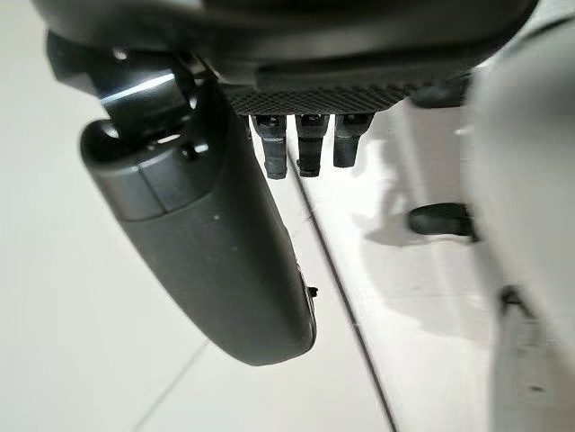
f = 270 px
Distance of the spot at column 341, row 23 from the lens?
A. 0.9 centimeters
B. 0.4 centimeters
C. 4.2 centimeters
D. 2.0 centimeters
C
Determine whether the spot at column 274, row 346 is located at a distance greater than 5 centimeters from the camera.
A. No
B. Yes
B
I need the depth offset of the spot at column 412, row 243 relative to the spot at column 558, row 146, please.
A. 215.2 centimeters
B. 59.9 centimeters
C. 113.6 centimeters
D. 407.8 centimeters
B
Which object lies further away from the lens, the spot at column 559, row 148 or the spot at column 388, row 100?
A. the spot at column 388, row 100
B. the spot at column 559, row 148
B
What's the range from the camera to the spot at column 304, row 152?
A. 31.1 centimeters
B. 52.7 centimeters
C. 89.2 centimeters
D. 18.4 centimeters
D
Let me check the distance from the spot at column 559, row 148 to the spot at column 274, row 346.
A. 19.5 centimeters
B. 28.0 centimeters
A
